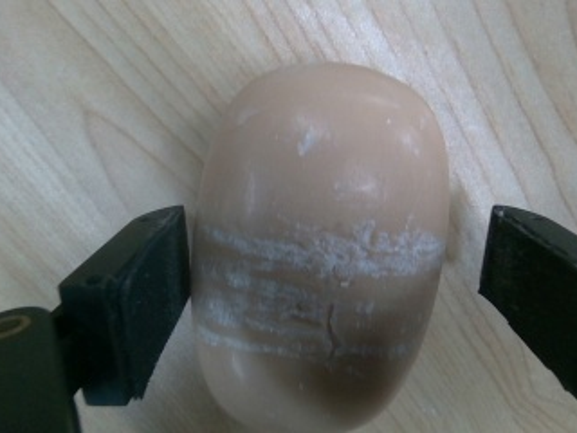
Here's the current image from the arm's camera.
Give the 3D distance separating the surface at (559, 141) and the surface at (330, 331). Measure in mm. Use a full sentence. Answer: The actual distance between the surface at (559, 141) and the surface at (330, 331) is close to 80 mm.
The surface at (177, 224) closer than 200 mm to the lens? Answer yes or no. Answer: Yes.
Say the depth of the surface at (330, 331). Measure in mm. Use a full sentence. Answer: The scene depth at the surface at (330, 331) is 77 mm.
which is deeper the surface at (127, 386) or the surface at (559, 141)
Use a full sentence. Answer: Of the surface at (127, 386) and the surface at (559, 141), the one farther from the camera is the surface at (559, 141).
